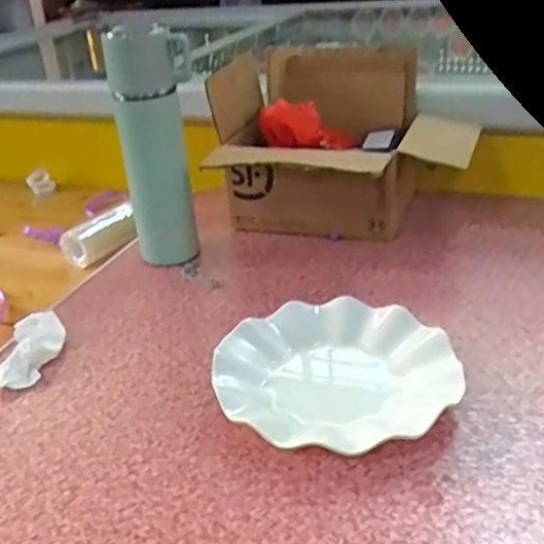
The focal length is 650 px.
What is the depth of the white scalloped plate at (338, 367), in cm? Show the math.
Edges: (211, 376), (464, 376)
Physical size ≈ 19.9 cm
Size in the image = 464 − 211 = 253 px
Depth = focal length × physical size ÷ size in the image = 650 × 19.9 ÷ 253 = 51.1 cm
